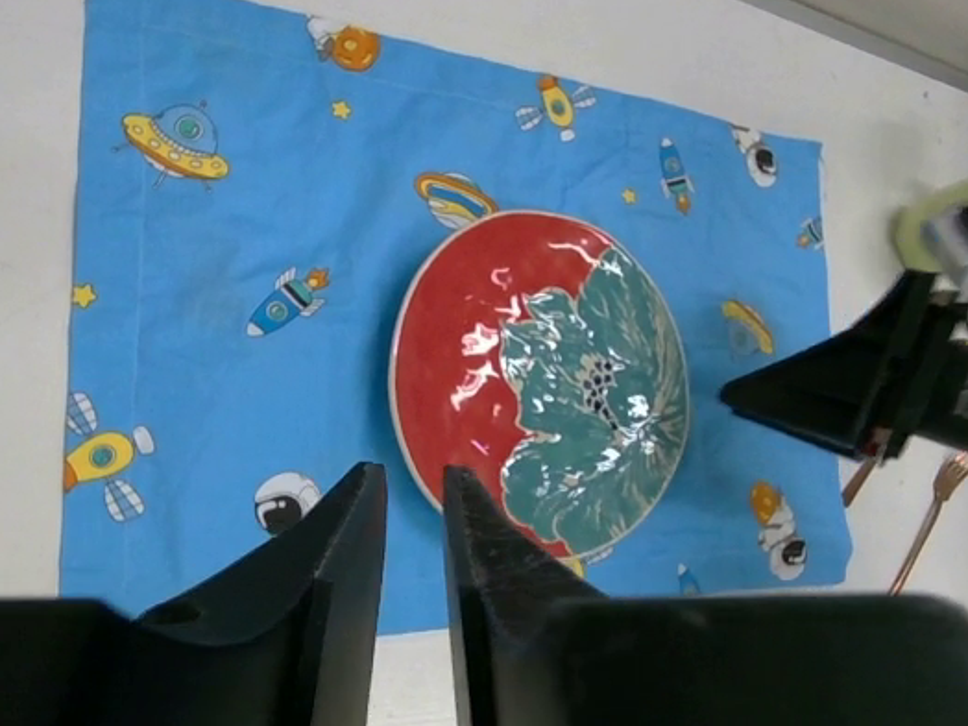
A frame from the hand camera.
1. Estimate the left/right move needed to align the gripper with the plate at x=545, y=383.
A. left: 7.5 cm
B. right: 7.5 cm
B. right: 7.5 cm
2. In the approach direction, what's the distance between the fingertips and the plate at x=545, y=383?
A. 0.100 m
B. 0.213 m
B. 0.213 m
